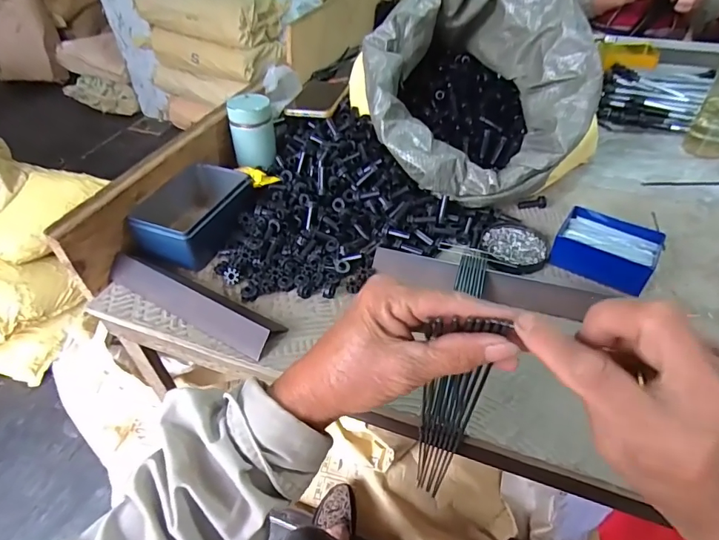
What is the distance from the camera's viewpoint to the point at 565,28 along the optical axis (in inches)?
23.12

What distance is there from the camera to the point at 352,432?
1.06 metres

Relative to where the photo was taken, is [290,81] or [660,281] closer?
[660,281]

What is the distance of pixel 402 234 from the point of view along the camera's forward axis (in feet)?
1.91

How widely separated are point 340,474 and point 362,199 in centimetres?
72.7

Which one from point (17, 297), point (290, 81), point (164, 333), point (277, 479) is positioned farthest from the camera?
point (17, 297)

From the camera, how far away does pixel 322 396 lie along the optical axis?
0.768 feet

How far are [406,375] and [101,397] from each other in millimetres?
756

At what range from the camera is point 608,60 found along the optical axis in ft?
3.29

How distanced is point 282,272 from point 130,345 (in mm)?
238

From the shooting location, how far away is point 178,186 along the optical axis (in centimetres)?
63.3

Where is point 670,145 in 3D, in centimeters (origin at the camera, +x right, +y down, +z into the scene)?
(56.5, -22.6, 81.1)

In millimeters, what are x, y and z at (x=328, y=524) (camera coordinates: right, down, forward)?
(-63, 523, 916)

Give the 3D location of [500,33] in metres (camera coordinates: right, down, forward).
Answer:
(0.210, -0.351, 0.664)

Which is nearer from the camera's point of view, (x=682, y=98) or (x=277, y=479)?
(x=277, y=479)

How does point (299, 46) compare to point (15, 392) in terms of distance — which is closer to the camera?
point (299, 46)

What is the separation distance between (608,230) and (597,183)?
0.18m

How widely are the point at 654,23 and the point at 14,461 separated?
7.763 feet

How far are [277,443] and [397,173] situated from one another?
0.46 metres

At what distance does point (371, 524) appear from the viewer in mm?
976

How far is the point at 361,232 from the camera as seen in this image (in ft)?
1.99

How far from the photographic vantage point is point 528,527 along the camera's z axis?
3.274ft

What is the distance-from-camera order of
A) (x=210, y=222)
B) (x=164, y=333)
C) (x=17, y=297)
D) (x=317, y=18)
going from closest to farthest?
(x=164, y=333) < (x=210, y=222) < (x=317, y=18) < (x=17, y=297)
